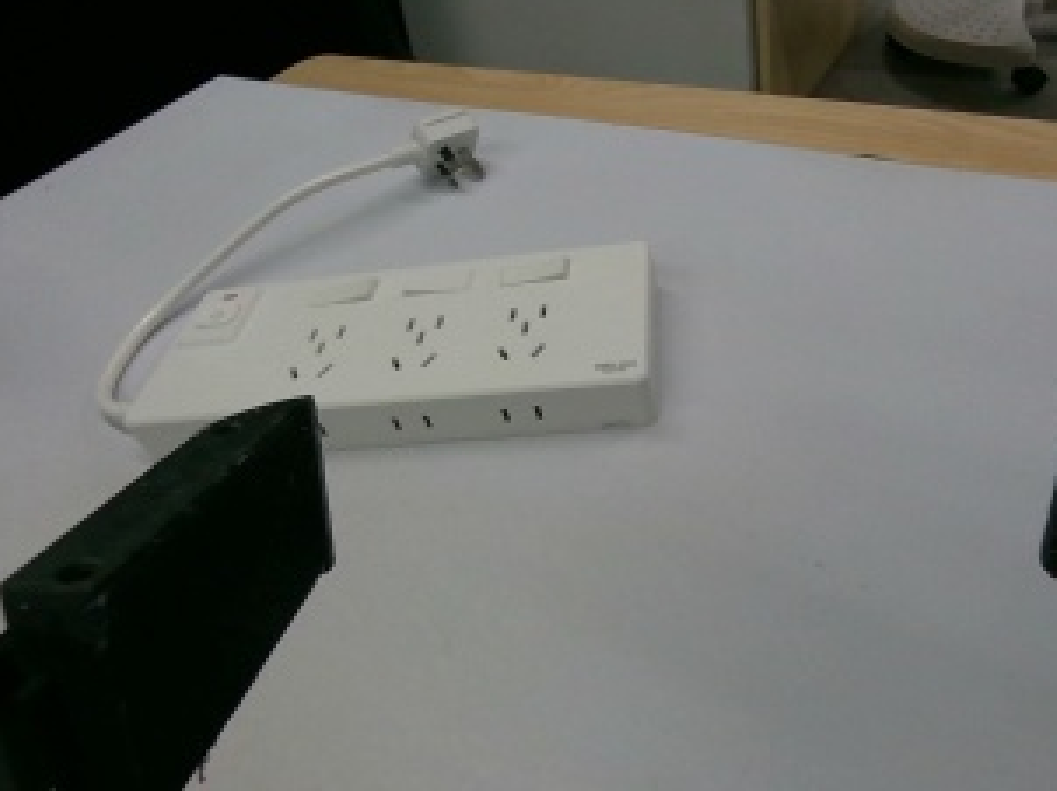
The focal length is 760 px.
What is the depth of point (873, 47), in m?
1.81
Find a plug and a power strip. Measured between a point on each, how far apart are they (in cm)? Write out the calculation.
Plug: pixel (442, 134), depth ≈ 42.5 cm
Power strip: pixel (488, 348), depth ≈ 29.7 cm
Gap across the image ≈ 13.2 cm
Depth gap = 42.5 - 29.7 = 12.8 cm
Distance = √(gap across the image² + depth gap²) = √(13.2² + 12.8²) = 18.4 cm
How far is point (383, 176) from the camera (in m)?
0.47
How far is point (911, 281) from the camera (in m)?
0.32
